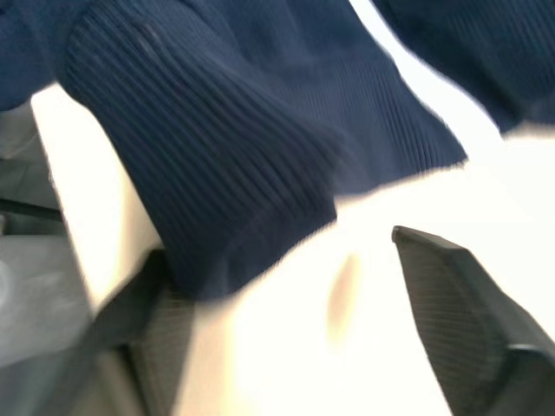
- Give me the depth of the ribbed navy cuff at (217, 174).
Options: 3.9 centimeters | 6.4 centimeters
- 6.4 centimeters
- Give me the depth of the spot at (432, 275).
Options: 4.7 centimeters | 7.9 centimeters
- 7.9 centimeters
- For this image, is the camera closer to the spot at (402, 129) or not, when compared with the spot at (153, 106)?
Options: No | Yes
- No
- please estimate depth for the spot at (137, 43)
Options: 4.5 centimeters | 6.6 centimeters
- 6.6 centimeters
- How far is the spot at (305, 74) from me, looking through this camera?
Options: 6.9 centimeters | 12.0 centimeters
- 12.0 centimeters
- Depth reading at the spot at (479, 298)?
Options: 22.9 centimeters | 6.5 centimeters | 9.9 centimeters | 15.0 centimeters
- 6.5 centimeters
- How far is the spot at (424, 277) from where the picture was taken?
Options: 8.3 centimeters | 4.3 centimeters | 2.2 centimeters
- 8.3 centimeters
